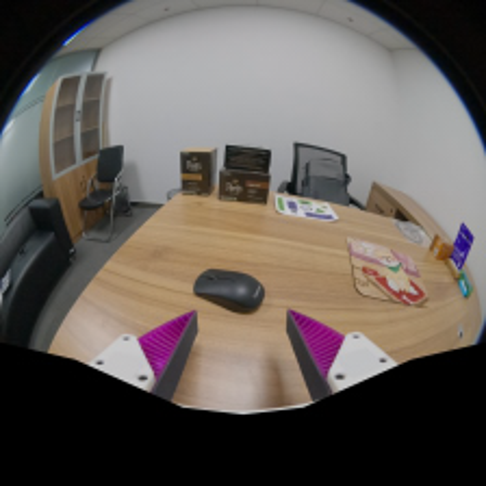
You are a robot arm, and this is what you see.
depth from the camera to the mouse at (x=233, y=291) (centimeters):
26.4
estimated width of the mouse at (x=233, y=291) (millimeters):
52
